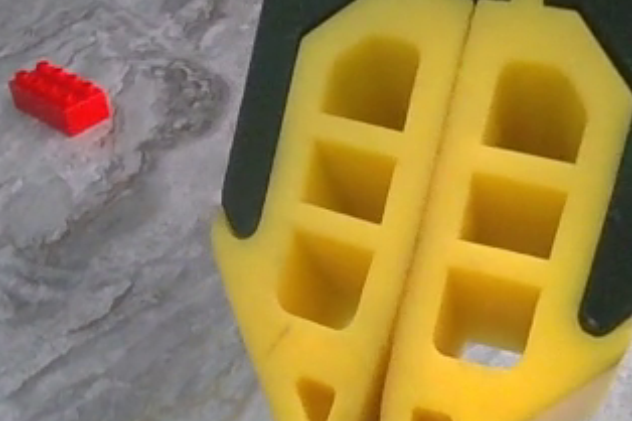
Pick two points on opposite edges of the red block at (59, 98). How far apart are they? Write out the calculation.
Real size ≈ 3.5 cm
Edge pixels: (47, 123), (71, 75)
Size in pixels = √((71 − 47)² + (123 − 75)²) = 54 px
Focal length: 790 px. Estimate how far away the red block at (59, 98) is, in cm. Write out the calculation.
Distance from the camera = focal length × real size / size in pixels = 790 × 3.5 / 54 = 51.2 cm
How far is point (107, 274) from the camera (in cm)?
39.3
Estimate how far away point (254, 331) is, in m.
0.096
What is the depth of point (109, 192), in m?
0.446
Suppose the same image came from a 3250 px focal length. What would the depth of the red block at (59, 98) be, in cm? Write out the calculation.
Distance from the camera = focal length × real size / size in pixels = 3250 × 3.5 / 54 = 210.6 cm
